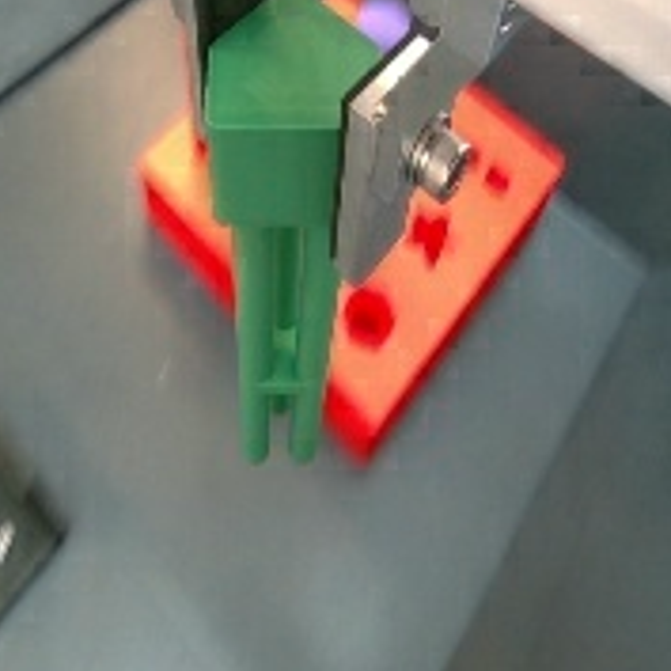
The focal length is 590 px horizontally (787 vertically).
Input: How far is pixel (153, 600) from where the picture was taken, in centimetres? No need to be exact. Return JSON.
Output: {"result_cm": 36}
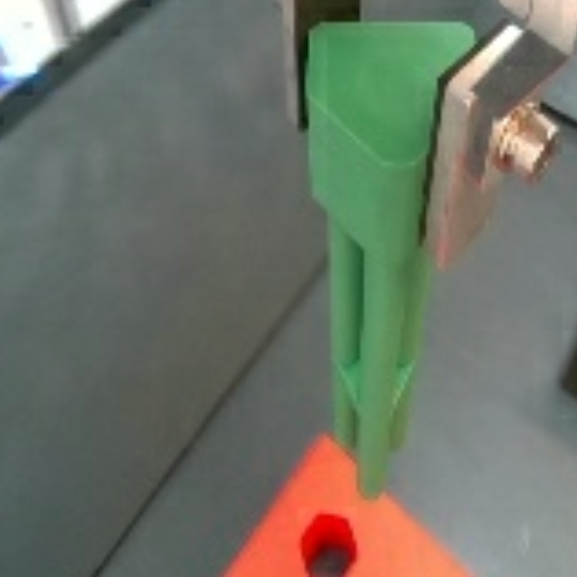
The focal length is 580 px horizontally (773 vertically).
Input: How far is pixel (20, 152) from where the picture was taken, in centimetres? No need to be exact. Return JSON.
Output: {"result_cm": 39}
